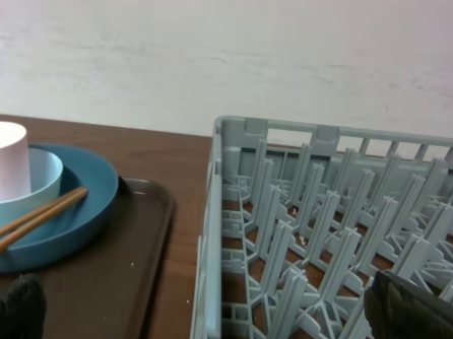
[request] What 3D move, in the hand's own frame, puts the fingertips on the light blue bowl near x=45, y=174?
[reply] 18.4 centimetres left, 8.1 centimetres down, 28.0 centimetres forward
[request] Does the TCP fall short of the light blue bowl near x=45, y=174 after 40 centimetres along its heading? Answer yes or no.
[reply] no
